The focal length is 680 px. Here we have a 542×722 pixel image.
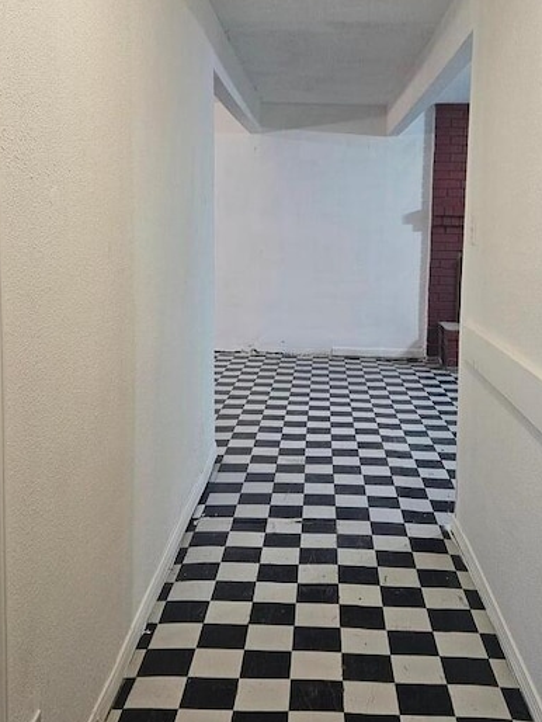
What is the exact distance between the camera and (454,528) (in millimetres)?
3093

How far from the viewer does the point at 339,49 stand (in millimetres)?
4290

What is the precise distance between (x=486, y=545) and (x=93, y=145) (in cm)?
192

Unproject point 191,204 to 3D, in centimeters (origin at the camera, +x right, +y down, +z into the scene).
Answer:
(-35, -70, 303)

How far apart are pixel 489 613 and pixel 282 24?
3.15 meters

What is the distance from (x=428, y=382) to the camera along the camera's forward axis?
6057 mm

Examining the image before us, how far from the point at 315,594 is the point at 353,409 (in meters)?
2.63

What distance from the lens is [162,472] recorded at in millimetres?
2653

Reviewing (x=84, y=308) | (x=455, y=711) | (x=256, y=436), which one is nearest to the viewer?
(x=84, y=308)

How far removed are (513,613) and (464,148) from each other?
212 inches

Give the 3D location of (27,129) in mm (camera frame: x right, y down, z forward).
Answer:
(-470, -449, 1322)

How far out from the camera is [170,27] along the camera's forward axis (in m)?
2.48

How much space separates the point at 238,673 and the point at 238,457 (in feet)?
6.52

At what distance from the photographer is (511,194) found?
2.20m

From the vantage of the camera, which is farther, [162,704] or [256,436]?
[256,436]

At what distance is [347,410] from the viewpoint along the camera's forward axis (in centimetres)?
513

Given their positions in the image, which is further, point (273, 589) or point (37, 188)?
point (273, 589)

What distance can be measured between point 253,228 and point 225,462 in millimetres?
3533

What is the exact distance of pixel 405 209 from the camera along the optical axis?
22.2 ft

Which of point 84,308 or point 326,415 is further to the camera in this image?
point 326,415

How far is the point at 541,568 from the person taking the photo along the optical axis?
1871 mm

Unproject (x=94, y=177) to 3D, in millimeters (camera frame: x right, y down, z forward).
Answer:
(-442, -465, 1720)

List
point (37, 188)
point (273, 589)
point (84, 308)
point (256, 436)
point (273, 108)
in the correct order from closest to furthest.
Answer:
1. point (37, 188)
2. point (84, 308)
3. point (273, 589)
4. point (256, 436)
5. point (273, 108)
